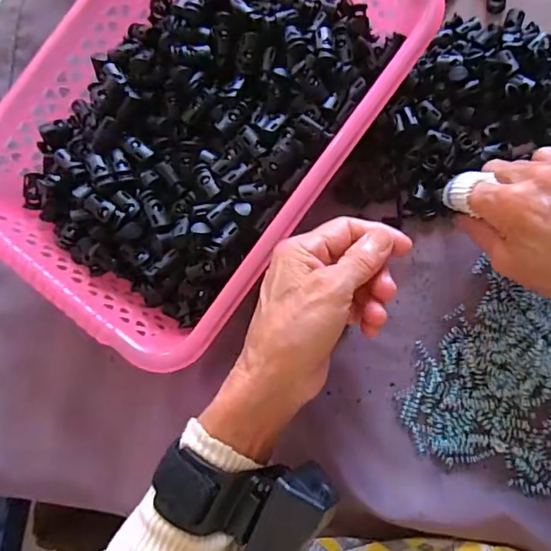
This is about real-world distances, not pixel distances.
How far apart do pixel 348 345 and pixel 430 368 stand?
6.0 centimetres

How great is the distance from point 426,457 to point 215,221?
21.7 centimetres

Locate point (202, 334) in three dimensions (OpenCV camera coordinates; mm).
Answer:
(-41, 34, 310)

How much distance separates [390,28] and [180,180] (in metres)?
0.19

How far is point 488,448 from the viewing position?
0.33 meters

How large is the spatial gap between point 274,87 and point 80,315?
195mm

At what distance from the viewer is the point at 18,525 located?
0.73m

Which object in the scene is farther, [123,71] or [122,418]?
[122,418]

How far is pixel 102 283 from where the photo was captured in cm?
35.8

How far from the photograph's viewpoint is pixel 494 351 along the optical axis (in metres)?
0.33

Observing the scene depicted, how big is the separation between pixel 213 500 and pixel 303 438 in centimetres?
11.1

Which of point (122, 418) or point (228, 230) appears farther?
point (122, 418)

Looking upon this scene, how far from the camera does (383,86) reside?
0.29 meters

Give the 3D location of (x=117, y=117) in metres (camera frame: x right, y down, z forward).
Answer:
(-0.107, -0.112, 0.354)

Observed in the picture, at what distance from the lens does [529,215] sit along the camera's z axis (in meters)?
0.25

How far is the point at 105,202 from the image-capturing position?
1.118ft

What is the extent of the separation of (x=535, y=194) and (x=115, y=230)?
0.26 meters

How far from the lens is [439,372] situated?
338 mm

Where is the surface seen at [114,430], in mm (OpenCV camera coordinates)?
(-119, 118, 403)

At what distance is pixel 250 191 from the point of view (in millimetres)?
329
